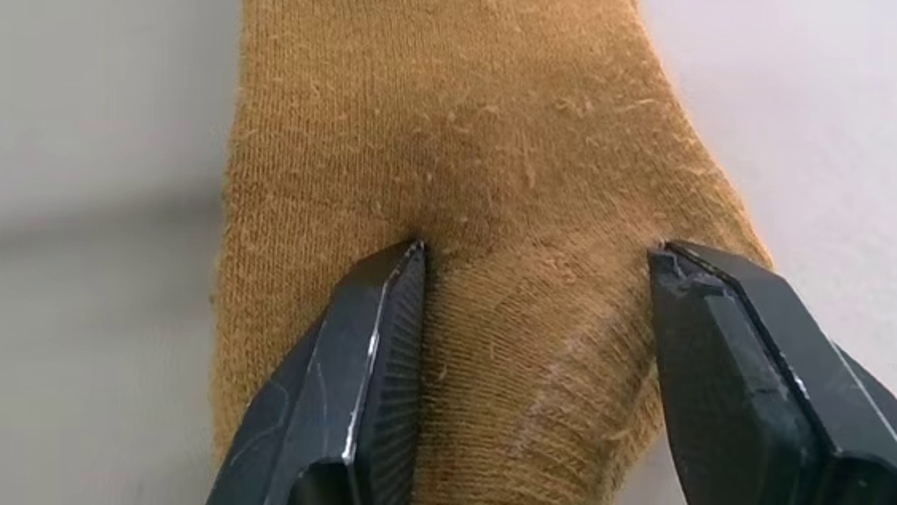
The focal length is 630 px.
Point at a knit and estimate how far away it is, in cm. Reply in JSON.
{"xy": [453, 85], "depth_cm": 10.1}
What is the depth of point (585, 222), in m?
0.100
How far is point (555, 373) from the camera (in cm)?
8.7
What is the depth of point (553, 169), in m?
0.101
